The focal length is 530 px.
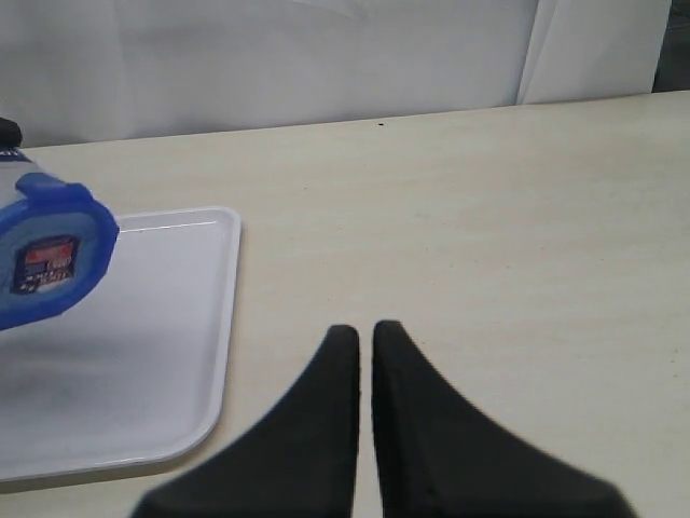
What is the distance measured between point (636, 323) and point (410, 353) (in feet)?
1.14

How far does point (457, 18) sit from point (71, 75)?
18.86 inches

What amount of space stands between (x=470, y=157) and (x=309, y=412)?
568 mm

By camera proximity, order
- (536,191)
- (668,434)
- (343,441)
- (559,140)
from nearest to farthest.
(343,441) → (668,434) → (536,191) → (559,140)

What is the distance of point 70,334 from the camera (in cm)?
40.0

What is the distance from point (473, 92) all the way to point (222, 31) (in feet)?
1.08

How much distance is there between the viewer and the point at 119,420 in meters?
0.34

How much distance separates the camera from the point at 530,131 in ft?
2.17

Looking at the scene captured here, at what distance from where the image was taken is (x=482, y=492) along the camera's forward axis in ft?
0.18

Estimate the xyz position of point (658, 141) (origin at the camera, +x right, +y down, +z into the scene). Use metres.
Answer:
(0.361, -0.111, 0.619)

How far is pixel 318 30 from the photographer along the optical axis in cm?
65.3

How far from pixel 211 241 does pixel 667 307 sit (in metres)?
0.38

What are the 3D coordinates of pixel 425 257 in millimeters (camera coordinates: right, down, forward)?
(70, 16, 457)

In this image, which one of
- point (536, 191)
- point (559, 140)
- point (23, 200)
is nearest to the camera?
point (23, 200)

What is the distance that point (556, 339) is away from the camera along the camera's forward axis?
1.222 feet

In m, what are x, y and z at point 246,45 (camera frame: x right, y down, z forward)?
(-0.121, -0.237, 0.657)

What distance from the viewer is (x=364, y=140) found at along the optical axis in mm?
665

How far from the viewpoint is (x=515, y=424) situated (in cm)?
31.8

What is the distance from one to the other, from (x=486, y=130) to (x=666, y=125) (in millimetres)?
214

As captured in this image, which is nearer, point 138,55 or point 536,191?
point 536,191

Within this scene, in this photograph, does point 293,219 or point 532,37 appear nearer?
point 293,219

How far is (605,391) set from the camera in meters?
0.34

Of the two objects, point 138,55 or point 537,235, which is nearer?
point 537,235
